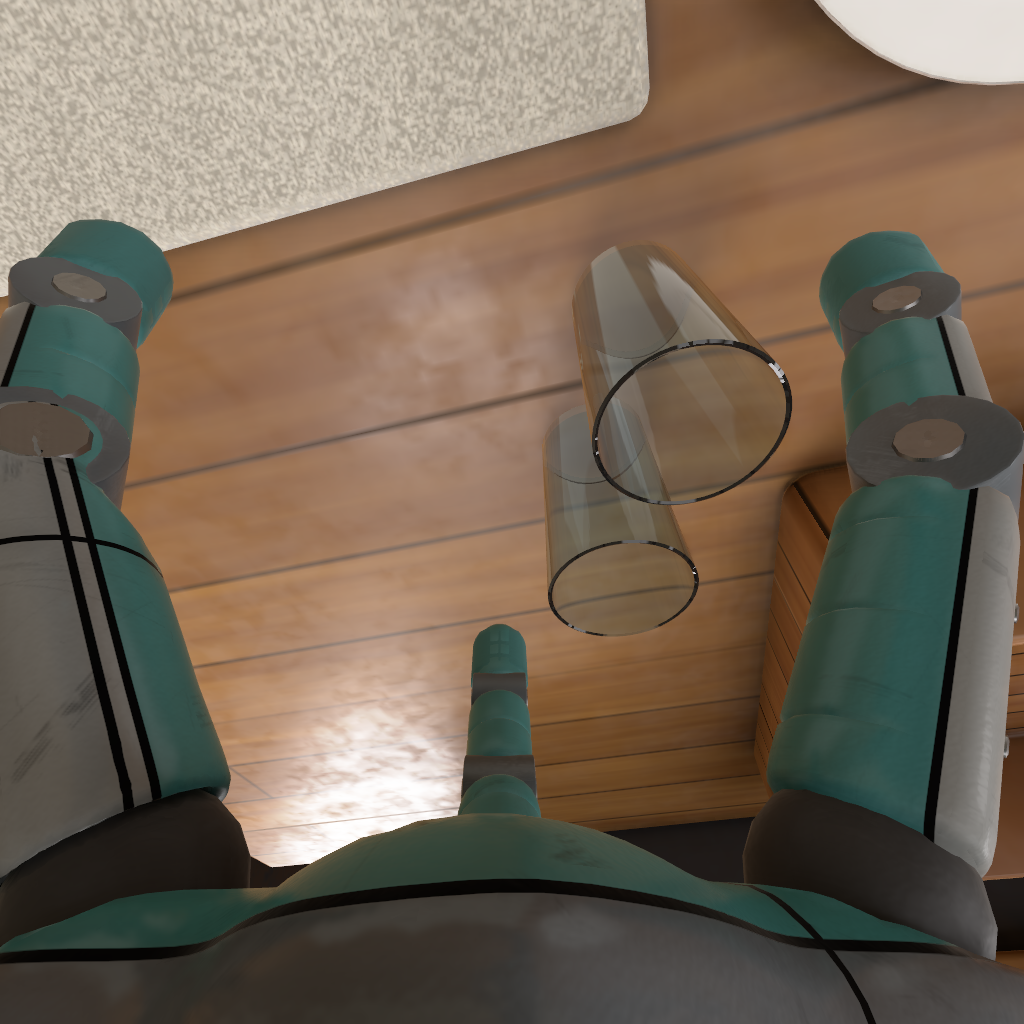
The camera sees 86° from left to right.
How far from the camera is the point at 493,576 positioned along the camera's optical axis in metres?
0.43

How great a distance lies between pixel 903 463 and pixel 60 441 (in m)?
0.10

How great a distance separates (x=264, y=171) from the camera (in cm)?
22.8

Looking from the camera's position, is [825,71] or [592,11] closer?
[592,11]

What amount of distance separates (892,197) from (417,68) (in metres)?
0.22

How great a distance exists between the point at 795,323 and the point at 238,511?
0.37 metres

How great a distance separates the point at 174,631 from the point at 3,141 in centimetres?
28.2

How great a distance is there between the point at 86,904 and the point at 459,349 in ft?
0.94

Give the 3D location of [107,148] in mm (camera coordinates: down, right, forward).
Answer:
(-147, -164, 222)

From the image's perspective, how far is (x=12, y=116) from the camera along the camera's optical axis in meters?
0.21

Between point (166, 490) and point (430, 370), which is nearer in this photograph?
point (430, 370)

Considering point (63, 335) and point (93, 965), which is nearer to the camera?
point (93, 965)

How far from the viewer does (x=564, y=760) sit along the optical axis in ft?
2.14

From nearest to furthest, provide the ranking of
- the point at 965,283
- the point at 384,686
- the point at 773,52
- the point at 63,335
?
the point at 63,335, the point at 773,52, the point at 965,283, the point at 384,686

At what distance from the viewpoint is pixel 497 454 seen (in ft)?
1.15

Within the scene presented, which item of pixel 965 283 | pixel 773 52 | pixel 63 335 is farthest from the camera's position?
pixel 965 283

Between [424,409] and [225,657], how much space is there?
33.2 cm

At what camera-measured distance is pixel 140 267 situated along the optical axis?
95mm

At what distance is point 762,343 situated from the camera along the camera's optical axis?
0.30m

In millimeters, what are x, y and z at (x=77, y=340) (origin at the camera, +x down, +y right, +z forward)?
(-24, -60, 76)

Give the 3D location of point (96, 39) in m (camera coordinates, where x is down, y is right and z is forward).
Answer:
(-0.172, -0.152, 0.199)

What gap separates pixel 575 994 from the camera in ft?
0.07

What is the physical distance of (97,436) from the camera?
6.8 centimetres
